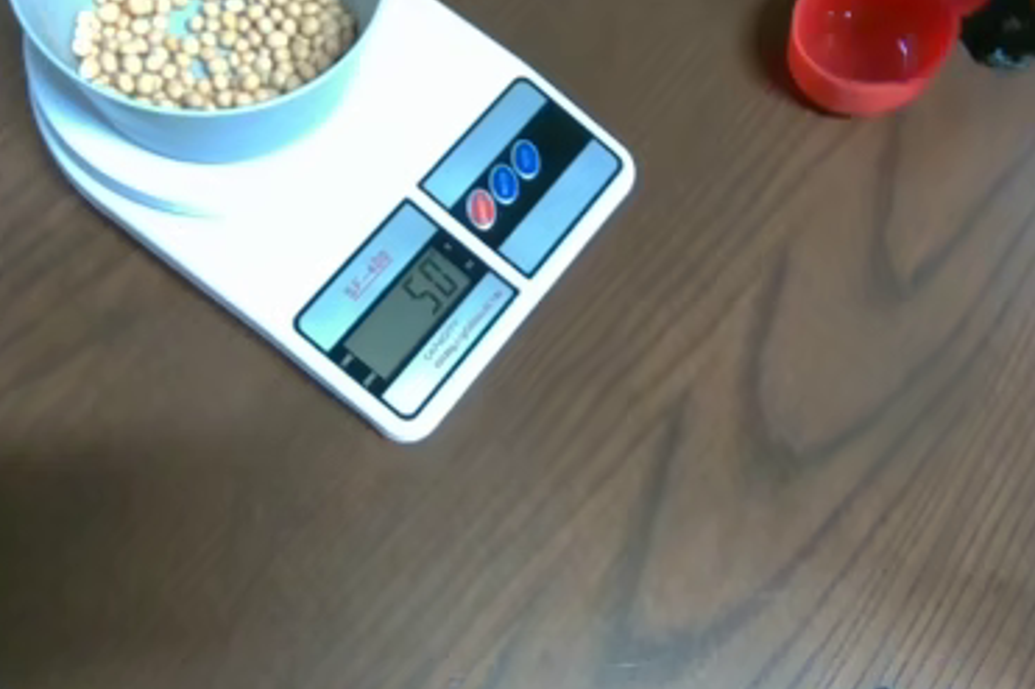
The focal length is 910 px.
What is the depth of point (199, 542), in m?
0.32
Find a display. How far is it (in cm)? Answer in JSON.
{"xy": [422, 297], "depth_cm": 33.4}
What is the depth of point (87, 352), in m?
0.33
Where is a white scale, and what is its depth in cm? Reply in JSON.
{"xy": [322, 235], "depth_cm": 33.1}
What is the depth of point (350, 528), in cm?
32.5
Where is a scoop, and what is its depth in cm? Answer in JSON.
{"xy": [880, 12], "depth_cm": 39.2}
